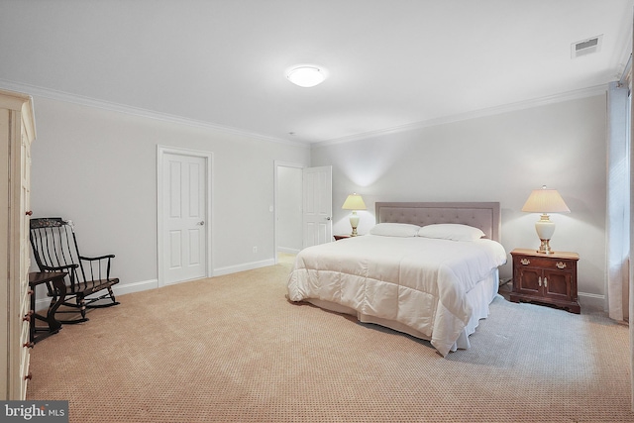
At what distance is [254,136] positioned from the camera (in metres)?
5.33

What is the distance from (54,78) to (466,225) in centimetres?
500

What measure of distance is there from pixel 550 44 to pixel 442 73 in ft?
2.73

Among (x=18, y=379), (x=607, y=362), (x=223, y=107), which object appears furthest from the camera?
(x=223, y=107)

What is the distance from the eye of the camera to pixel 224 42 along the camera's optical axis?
7.74ft

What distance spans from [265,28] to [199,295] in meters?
3.13

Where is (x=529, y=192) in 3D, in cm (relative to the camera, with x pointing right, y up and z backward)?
(265, 23, -379)

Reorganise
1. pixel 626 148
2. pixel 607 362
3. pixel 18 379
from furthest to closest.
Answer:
1. pixel 626 148
2. pixel 607 362
3. pixel 18 379

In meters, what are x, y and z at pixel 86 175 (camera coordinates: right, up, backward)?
(-2.74, 0.42, -3.62)

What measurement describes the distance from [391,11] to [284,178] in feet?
17.9

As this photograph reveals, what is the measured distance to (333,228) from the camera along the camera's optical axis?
19.8 ft

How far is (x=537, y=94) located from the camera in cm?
356

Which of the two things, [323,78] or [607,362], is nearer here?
[607,362]

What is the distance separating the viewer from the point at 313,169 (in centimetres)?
596

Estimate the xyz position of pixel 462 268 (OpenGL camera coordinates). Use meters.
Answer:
(1.24, -0.49, -2.59)

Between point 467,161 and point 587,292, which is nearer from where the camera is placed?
point 587,292

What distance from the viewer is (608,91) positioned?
310cm

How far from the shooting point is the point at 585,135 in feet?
11.3

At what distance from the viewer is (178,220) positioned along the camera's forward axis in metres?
4.51

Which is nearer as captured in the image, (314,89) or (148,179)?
(314,89)

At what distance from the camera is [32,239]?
3115 mm

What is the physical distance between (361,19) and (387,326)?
8.25ft

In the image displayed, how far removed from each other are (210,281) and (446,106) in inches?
161
